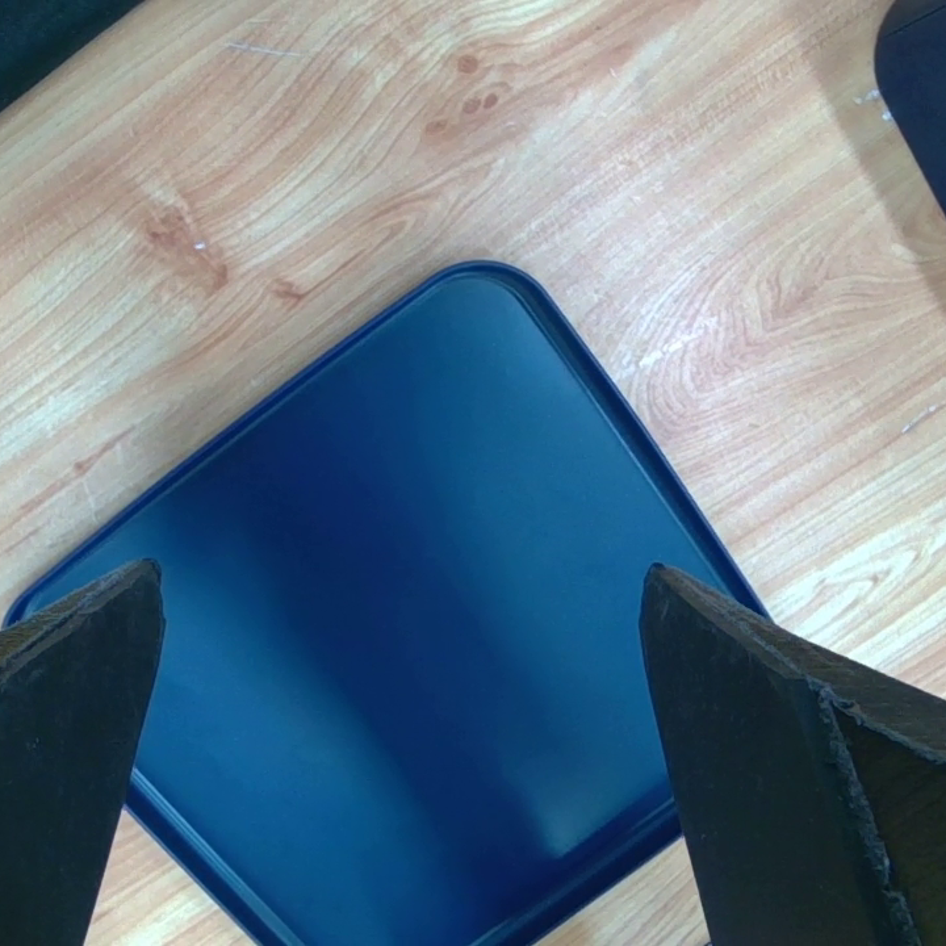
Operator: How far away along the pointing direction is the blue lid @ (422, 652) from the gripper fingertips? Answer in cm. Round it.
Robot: 5 centimeters
